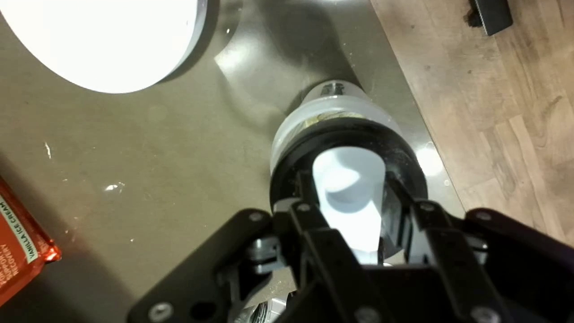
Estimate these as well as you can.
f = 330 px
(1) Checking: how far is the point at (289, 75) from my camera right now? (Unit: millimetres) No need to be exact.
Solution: 323
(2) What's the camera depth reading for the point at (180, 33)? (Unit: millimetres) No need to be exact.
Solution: 254
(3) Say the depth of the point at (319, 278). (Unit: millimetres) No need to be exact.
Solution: 84
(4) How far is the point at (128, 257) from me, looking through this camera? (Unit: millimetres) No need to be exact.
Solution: 448
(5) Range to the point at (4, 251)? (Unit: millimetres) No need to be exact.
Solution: 382
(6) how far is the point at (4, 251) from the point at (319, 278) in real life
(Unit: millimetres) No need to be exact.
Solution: 456
